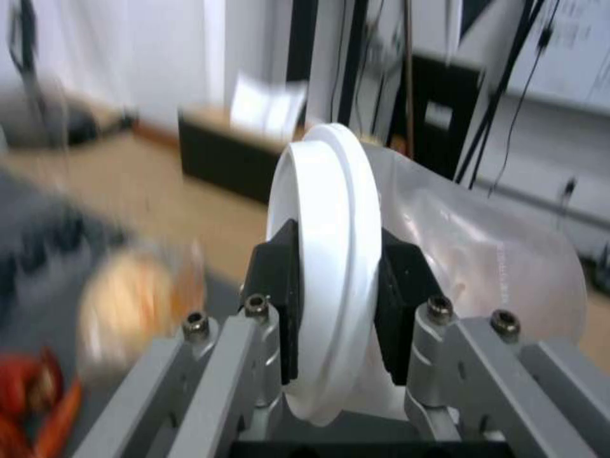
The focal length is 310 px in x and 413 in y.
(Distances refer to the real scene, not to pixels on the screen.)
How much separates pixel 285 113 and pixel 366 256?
40.3 cm

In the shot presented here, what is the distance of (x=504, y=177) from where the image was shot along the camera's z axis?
7.133 feet

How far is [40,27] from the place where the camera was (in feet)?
2.12

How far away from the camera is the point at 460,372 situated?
7.2 centimetres

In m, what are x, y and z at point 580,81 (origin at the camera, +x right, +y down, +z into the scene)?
(1.519, -0.615, 1.689)

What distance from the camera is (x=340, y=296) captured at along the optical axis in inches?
4.02

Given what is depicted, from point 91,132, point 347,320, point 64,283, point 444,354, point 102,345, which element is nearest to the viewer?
point 444,354

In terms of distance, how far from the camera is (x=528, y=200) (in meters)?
2.15

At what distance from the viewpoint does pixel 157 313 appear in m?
0.25

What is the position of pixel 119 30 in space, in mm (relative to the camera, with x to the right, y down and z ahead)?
(-354, -282, 577)

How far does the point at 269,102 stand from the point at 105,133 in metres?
0.31

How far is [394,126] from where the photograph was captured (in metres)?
2.35

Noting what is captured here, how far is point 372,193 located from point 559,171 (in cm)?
256.4

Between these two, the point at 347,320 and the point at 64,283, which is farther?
the point at 64,283

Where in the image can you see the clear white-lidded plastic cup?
[330, 256]

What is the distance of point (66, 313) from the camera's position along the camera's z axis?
27.7 centimetres

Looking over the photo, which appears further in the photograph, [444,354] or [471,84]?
[471,84]

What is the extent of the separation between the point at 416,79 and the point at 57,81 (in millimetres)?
2099
